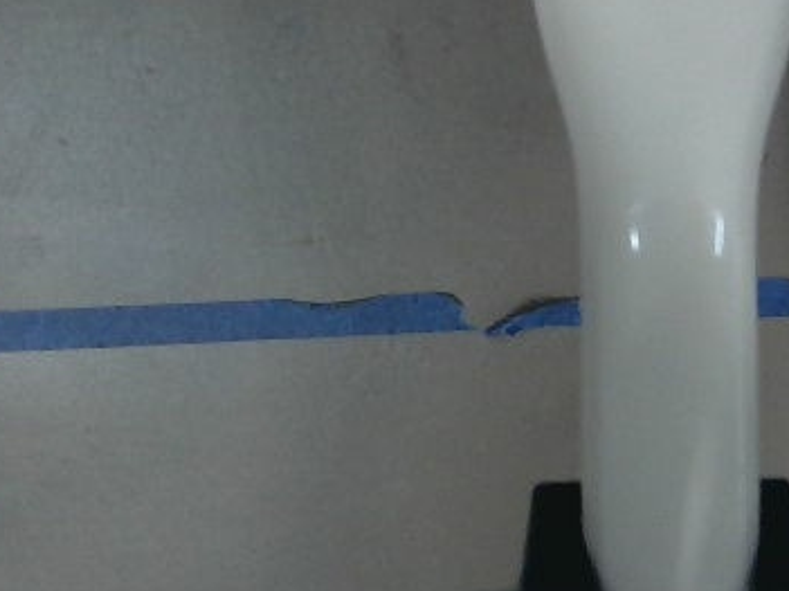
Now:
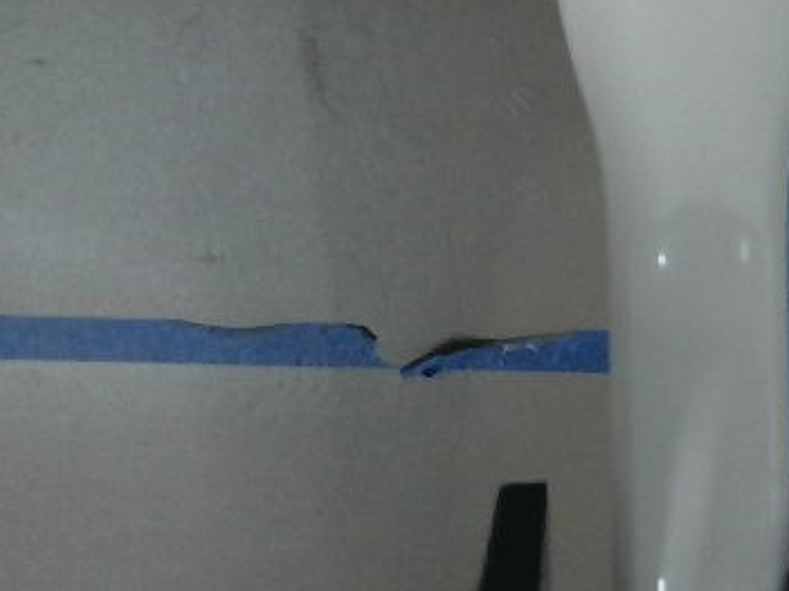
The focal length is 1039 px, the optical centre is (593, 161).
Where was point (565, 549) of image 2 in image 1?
hidden
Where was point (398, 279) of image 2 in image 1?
[481, 248]
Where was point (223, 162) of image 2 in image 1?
[319, 151]
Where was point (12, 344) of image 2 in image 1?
[127, 332]
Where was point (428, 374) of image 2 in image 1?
[510, 333]
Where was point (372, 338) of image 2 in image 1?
[458, 303]
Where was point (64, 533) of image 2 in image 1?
[177, 506]
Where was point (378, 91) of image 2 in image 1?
[458, 77]
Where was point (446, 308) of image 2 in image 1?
[524, 272]
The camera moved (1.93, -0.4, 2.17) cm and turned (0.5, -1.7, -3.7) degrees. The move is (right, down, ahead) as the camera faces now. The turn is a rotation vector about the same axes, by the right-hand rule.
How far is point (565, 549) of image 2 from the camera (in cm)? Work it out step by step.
In image 1: hidden, so can't triangulate
Depth ≈ 22.8 cm
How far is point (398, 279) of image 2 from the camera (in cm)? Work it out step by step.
In image 1: (481, 248)
Lens distortion: small
Without the rotation = (481, 248) rotated by (-0.5, 1.7, 3.7) degrees = (506, 250)
Parallax in x = 506 - 398 = 108 px
Pixels from centre = 506 - 593 = -87 px
Depth = (focal length · move right - pixels from centre · move ahead) / parallax = (1039 · 1.93 - (-87) · 2.17) / 108 = (2005.27 - (-188.79)) / 108 = 2194.06 / 108 = 20.3 cm
